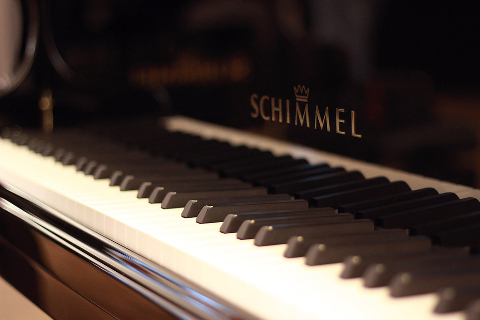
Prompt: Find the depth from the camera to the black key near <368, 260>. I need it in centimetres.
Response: 57.1 centimetres.

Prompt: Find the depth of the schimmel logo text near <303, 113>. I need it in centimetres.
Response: 83.8 centimetres.

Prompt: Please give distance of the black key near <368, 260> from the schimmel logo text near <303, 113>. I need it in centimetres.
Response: 29.0 centimetres.

